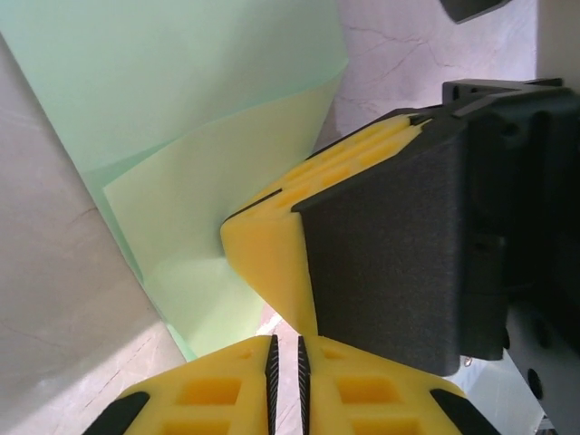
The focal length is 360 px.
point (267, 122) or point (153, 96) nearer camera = point (153, 96)
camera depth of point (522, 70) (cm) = 24.5
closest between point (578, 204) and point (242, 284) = point (578, 204)
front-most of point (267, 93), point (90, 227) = point (90, 227)
